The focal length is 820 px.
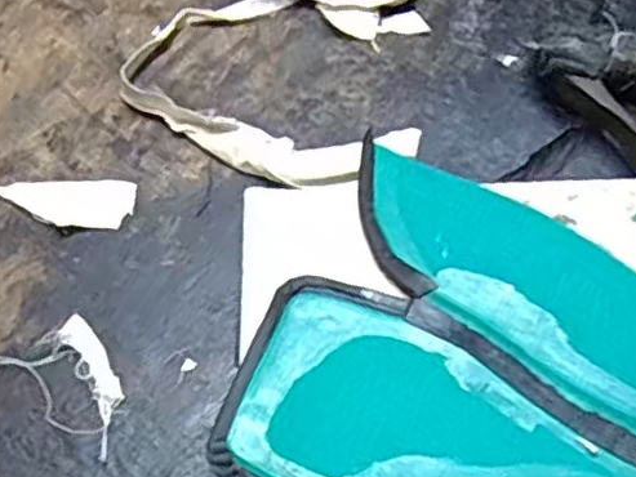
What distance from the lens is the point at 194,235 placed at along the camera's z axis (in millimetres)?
376

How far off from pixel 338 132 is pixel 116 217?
0.377 feet

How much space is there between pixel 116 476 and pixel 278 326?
0.282 feet

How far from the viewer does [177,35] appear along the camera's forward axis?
43.6cm

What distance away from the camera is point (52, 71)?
1.410 feet

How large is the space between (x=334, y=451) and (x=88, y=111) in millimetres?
222

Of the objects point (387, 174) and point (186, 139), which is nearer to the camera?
point (387, 174)

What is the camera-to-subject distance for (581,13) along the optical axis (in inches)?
15.21

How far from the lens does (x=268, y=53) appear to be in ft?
1.411

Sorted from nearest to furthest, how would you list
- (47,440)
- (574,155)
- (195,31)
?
(47,440) < (574,155) < (195,31)

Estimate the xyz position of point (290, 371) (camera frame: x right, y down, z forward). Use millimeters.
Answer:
(-10, 51, 313)

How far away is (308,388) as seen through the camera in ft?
1.017

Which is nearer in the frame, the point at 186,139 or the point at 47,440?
the point at 47,440

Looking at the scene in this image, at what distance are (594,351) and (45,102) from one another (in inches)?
11.44

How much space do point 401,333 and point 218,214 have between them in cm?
11.1

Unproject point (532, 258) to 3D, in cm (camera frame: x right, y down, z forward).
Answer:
(8.4, 0.8, 32.1)

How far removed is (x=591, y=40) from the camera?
0.381m

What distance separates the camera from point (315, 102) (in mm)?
412

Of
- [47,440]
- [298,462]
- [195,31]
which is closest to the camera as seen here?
[298,462]

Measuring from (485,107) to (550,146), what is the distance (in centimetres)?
3.8

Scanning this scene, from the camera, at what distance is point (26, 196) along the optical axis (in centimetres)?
38.8

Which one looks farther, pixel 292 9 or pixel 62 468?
pixel 292 9

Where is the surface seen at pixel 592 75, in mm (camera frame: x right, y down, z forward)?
(127, -76, 380)
